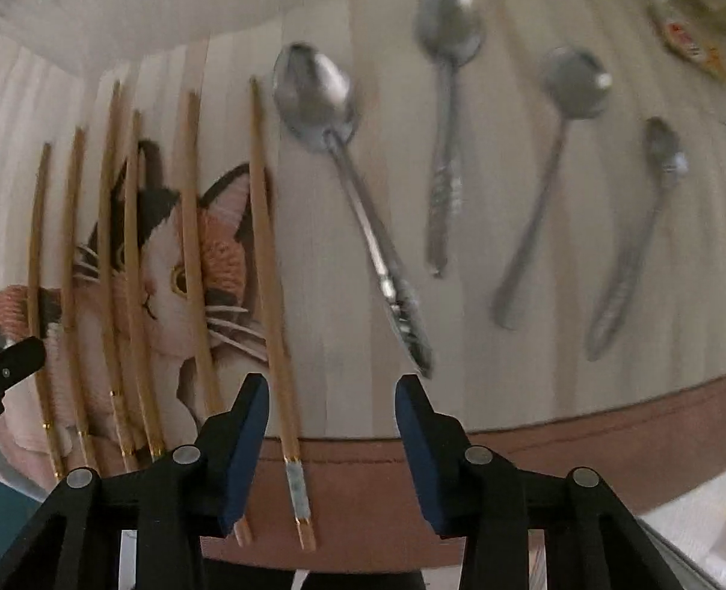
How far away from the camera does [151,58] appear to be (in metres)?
0.160

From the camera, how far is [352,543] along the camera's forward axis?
0.487 ft

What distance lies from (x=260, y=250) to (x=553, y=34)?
0.671 feet

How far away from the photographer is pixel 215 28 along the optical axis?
0.159 metres

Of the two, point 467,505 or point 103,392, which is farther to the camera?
point 103,392

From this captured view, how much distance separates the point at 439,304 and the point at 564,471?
10.6 centimetres

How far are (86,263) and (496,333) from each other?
0.205 meters

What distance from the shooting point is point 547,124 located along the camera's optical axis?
15.4 centimetres

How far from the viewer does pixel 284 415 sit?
0.490ft

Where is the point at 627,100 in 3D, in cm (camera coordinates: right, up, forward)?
(15.8, 11.1, 15.3)

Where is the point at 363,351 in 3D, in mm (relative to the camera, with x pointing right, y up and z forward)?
(0, -23, 152)

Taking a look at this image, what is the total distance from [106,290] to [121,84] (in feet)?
0.412

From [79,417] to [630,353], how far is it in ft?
0.954

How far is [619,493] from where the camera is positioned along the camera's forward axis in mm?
145

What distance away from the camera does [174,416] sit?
0.499ft

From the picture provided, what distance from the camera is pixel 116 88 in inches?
6.25

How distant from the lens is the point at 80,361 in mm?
154

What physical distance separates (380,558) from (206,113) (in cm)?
23.6

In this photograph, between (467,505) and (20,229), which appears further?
(20,229)

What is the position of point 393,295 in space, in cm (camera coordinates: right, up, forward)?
(1.2, 0.0, 15.3)
